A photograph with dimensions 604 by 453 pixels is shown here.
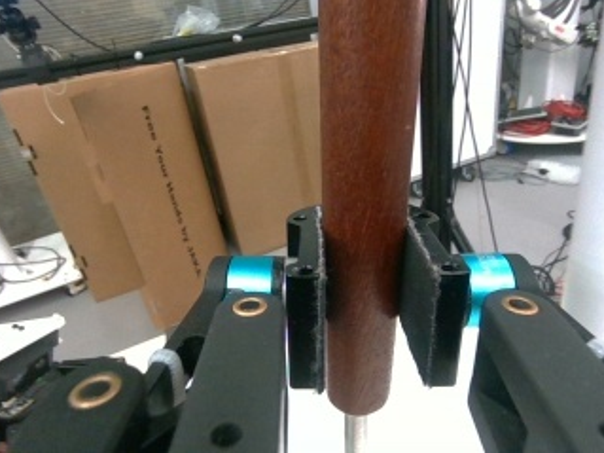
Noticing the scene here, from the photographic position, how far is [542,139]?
255.9 cm

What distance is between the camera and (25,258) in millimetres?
2261

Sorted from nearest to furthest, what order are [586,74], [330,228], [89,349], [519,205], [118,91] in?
[330,228], [118,91], [89,349], [519,205], [586,74]

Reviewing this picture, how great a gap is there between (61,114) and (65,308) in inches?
45.26

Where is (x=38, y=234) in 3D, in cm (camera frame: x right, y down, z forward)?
(-158.2, 4.5, 251.9)

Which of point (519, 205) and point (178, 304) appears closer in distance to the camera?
point (178, 304)

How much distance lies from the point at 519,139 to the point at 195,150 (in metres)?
2.09

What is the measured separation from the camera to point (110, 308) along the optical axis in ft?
6.16

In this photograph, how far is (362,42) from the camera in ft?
0.24

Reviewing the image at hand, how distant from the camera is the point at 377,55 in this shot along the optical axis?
0.07 metres

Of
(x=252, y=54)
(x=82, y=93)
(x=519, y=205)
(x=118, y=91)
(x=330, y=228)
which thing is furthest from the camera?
(x=519, y=205)

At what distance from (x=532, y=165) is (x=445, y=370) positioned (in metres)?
2.87

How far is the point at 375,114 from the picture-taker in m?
0.08

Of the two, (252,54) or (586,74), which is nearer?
(252,54)

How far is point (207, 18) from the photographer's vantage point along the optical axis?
7.125ft

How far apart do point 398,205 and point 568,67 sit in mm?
3302

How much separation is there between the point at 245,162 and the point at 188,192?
30.4cm

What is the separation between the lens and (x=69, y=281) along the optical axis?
6.578 feet

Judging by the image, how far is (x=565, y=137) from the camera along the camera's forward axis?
2533 mm

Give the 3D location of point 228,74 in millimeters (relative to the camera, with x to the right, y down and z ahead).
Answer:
(-303, -626, 1704)

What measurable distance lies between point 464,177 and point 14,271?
8.570 ft

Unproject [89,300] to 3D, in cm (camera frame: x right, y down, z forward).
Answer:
(-98.9, 34.5, 195.1)

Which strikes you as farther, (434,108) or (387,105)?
(434,108)
